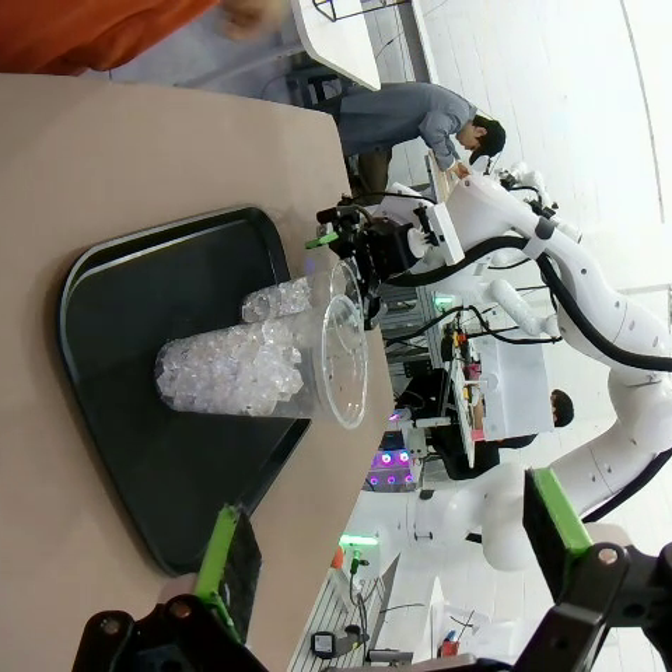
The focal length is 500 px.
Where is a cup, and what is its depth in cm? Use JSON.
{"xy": [297, 364], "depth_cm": 32.0}
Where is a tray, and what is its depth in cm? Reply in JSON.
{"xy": [142, 290], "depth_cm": 35.7}
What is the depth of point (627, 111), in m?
3.281
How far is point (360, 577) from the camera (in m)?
0.972
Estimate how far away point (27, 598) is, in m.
0.220
